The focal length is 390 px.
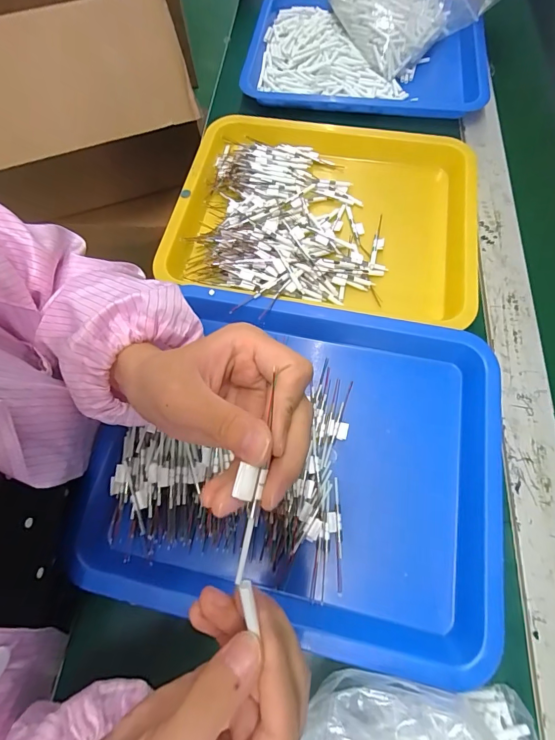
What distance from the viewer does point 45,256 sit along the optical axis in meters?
0.306

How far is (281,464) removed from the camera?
0.598ft

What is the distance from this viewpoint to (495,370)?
353 millimetres

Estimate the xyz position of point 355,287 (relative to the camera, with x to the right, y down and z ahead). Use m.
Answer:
(0.084, -0.092, 0.407)

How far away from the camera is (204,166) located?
1.468 ft

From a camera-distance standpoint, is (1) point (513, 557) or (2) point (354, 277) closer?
(1) point (513, 557)

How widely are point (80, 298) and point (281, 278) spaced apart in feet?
0.600

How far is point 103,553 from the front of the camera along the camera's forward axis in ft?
1.108

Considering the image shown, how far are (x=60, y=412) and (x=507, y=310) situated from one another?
416mm

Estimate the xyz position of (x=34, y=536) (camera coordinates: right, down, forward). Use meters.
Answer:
(-0.148, 0.098, 0.265)

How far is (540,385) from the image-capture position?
0.374 m

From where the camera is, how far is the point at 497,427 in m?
0.355

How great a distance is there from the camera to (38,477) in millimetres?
265

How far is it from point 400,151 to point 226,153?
8.57 inches

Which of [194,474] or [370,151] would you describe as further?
[370,151]

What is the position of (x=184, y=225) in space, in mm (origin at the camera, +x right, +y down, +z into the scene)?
(-105, -167, 427)

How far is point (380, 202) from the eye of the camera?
0.495 metres

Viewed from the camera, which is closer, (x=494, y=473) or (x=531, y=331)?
(x=494, y=473)

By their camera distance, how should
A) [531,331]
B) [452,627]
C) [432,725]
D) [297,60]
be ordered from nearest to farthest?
[432,725] < [452,627] < [531,331] < [297,60]

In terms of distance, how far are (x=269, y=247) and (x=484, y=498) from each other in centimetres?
30.1

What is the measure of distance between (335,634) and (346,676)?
2.3cm

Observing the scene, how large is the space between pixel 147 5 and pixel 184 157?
291mm

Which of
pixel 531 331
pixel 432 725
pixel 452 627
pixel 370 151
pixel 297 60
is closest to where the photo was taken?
pixel 432 725
